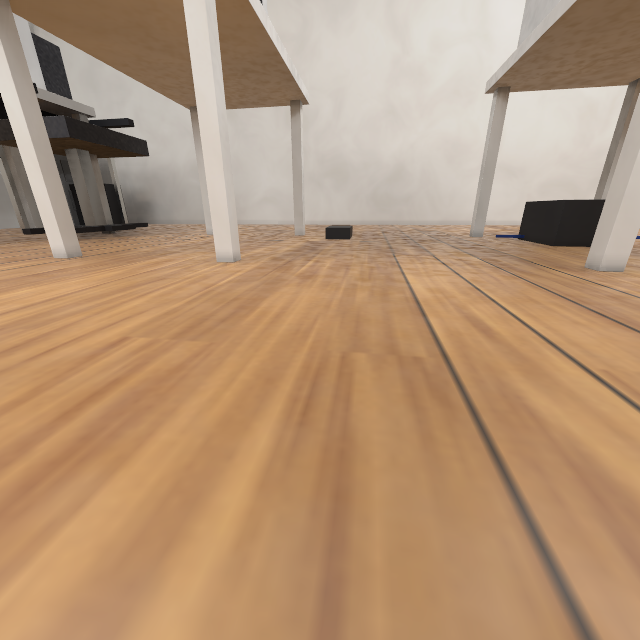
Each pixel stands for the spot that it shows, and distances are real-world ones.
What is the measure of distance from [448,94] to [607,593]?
3322mm

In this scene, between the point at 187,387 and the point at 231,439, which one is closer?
the point at 231,439

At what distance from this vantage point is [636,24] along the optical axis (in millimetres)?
920

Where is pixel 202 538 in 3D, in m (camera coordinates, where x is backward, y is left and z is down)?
(-0.140, 0.056, 0.105)

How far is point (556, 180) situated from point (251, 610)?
3.568m

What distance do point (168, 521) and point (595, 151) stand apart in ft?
12.219

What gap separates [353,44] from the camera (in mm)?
2508

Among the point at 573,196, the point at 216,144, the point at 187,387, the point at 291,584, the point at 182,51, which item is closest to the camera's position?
the point at 291,584

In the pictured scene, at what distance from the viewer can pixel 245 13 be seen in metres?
0.860

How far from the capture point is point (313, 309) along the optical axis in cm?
46.1

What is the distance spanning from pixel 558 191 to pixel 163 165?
3898 millimetres

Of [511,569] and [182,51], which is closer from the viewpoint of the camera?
[511,569]

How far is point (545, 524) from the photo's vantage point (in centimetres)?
14.5

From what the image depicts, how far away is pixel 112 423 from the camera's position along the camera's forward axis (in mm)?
216

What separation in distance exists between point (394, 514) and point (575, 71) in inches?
74.62

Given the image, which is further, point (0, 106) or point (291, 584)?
point (0, 106)

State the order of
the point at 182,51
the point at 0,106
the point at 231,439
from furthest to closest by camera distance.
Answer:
1. the point at 0,106
2. the point at 182,51
3. the point at 231,439

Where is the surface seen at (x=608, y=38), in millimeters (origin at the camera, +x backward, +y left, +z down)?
(-996, -985, -962)

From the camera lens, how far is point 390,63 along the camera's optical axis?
8.245ft

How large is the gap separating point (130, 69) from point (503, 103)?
5.500 ft

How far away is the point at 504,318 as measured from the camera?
419 mm

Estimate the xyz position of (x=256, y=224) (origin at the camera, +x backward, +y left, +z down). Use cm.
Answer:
(-316.8, 69.0, -103.8)

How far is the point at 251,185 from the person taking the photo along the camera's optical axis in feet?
10.002
